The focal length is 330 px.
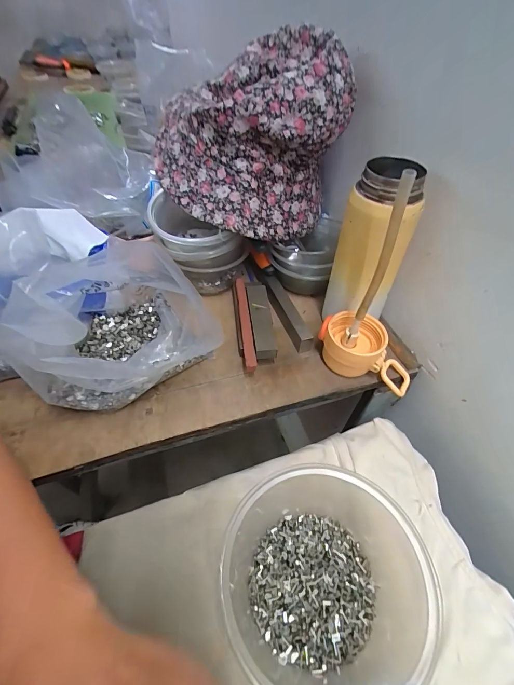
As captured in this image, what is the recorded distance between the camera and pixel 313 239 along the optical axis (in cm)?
51.0

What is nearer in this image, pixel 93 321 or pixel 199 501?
pixel 199 501

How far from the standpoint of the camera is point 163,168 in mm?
409

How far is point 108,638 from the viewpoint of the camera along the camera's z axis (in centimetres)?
17.0

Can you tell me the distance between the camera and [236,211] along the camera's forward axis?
36.9cm

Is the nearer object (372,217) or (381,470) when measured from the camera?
(372,217)

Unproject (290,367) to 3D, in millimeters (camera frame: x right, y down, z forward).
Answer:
(39, 29, 388)

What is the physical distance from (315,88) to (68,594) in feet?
1.420

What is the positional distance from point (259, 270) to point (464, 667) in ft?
1.417

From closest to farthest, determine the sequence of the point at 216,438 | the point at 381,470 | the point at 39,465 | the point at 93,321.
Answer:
the point at 39,465, the point at 381,470, the point at 93,321, the point at 216,438

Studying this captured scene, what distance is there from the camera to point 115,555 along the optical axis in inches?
11.30

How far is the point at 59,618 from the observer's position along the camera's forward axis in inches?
6.77

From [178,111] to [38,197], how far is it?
0.648ft

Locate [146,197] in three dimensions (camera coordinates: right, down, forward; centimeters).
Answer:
(-13.2, -17.3, 39.7)

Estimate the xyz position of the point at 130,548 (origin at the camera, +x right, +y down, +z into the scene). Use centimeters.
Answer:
(-11.0, 17.9, 29.0)

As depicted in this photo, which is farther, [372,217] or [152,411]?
[152,411]

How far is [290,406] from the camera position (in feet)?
1.175

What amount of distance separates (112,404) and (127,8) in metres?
1.591

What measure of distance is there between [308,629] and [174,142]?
1.623 ft

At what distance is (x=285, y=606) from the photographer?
259 mm

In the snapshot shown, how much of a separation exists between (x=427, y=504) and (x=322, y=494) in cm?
11.2

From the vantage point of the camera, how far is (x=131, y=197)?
39.0 cm

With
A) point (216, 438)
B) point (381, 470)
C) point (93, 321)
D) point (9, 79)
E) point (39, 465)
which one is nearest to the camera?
point (39, 465)
